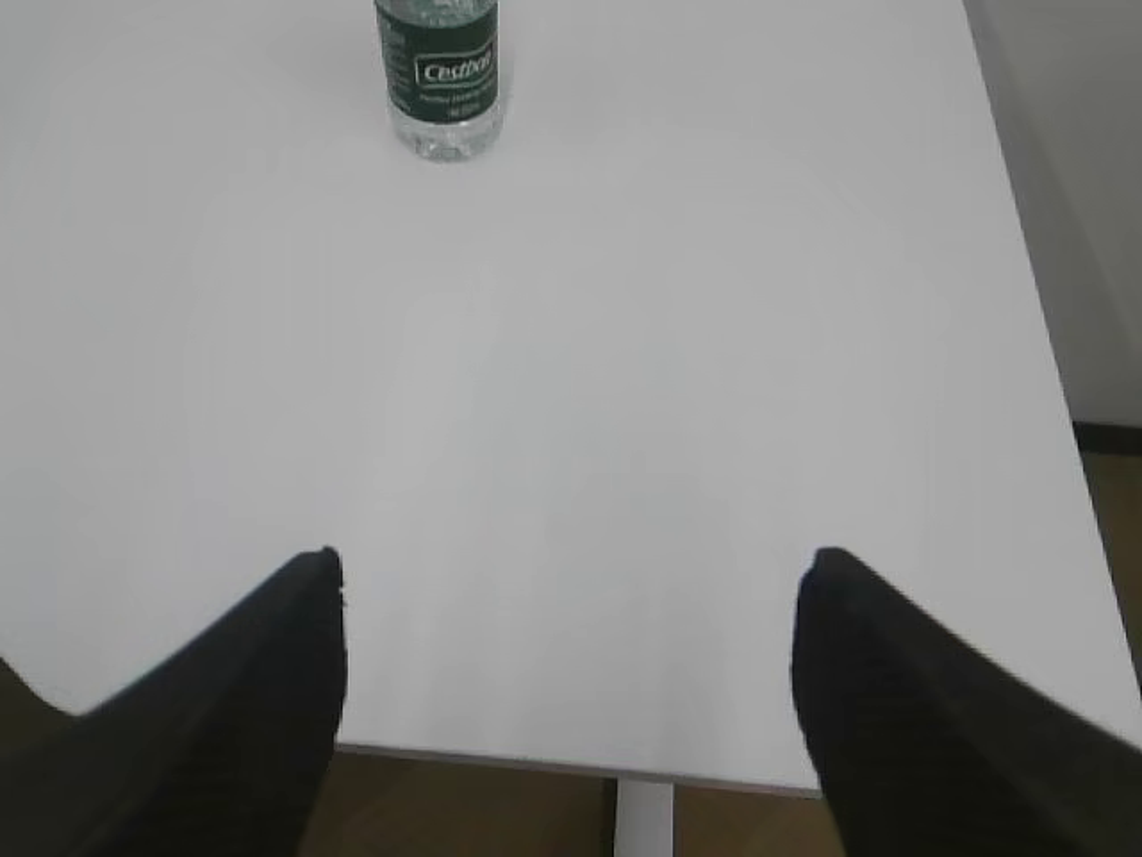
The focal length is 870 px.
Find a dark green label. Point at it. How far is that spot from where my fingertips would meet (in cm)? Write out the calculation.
Where the fingertips would meet: pixel (566, 579), depth ≈ 12.1 cm
Dark green label: pixel (441, 70), depth ≈ 41.8 cm
Forward = object depth − fingertip depth = 41.8 − 12.1 = 29.7 cm
Right of the fingertips ≈ -6.2 cm
Down from the fingertips ≈ -18.0 cm
Straight-line distance = √(forward² + right² + down²) = √(29.7² + (-6.2)² + (-18.0)²) = 35.3 cm
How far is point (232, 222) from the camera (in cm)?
43.7
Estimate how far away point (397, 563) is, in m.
0.348
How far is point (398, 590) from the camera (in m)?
0.343
